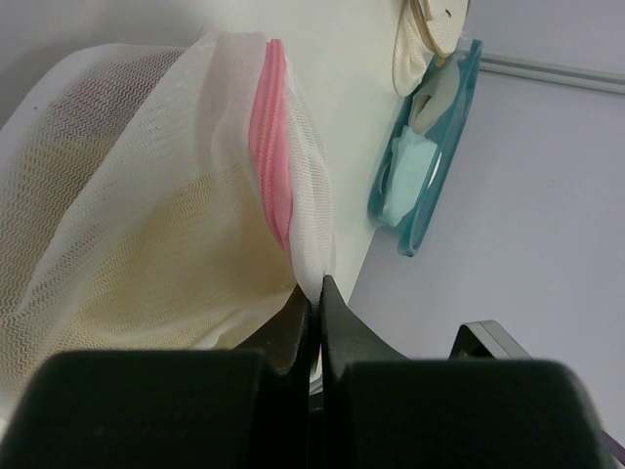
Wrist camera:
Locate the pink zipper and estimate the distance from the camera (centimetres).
269,166, 12.4 cm
